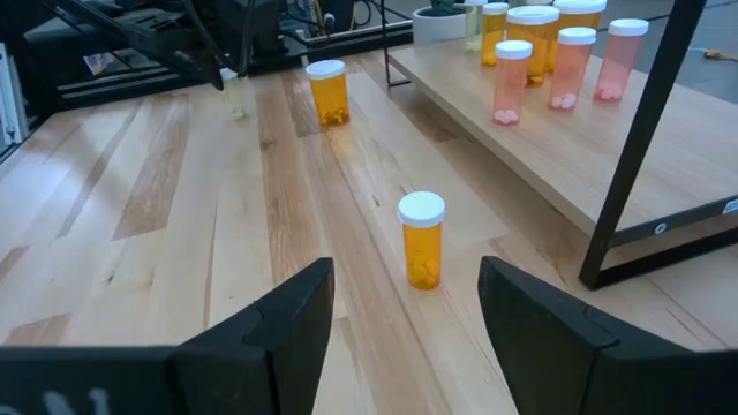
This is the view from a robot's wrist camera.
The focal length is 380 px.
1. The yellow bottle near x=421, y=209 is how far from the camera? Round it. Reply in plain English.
It's roughly 8 inches from the lens.
